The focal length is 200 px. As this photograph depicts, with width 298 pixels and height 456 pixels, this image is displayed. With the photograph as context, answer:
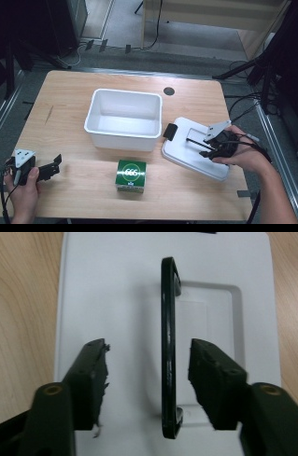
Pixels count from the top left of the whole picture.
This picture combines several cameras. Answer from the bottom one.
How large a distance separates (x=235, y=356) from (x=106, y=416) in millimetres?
117

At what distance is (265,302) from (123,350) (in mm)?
128

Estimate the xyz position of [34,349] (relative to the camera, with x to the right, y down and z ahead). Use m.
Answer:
(-0.093, 0.004, 0.156)

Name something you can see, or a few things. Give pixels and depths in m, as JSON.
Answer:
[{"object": "lid", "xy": [121, 288], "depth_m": 0.151}, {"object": "handle", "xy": [168, 325], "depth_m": 0.110}]

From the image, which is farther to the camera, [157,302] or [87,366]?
[157,302]

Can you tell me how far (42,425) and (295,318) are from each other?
0.805 feet

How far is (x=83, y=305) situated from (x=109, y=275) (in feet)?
0.10

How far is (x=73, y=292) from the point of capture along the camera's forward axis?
0.14m

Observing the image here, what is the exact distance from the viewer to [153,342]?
15.6 cm

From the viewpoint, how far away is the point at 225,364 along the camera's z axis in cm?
8.0

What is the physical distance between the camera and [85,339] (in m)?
0.14

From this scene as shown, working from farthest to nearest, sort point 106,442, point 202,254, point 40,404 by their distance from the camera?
point 202,254 > point 106,442 > point 40,404

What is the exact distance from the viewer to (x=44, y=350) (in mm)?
158

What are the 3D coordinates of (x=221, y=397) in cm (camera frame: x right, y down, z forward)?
(2.6, 1.9, 7.5)

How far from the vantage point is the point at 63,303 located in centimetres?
14.1

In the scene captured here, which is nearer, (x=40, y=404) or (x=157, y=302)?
(x=40, y=404)

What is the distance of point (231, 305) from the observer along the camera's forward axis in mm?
179

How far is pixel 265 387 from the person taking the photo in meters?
0.07
